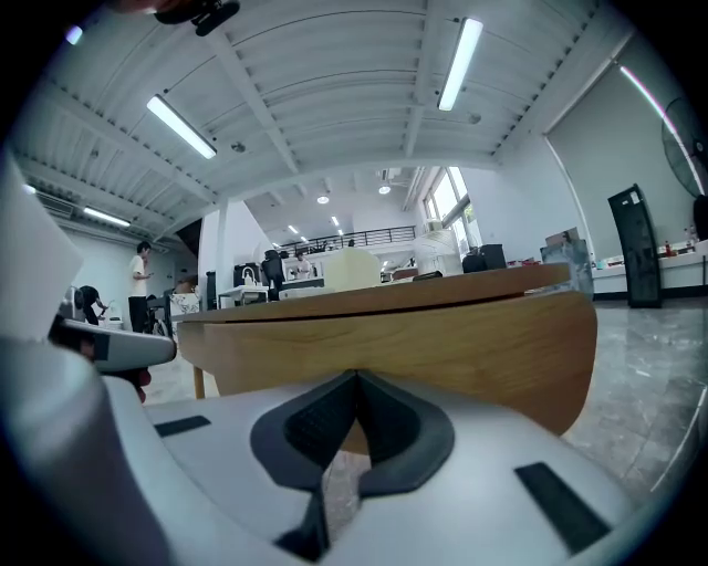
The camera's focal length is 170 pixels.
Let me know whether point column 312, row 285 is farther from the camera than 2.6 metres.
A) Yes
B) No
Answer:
B
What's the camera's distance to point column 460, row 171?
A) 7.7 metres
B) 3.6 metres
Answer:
B
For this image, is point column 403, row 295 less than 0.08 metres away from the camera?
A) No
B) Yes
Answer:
A
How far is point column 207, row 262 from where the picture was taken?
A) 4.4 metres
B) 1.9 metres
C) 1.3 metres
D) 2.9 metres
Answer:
D
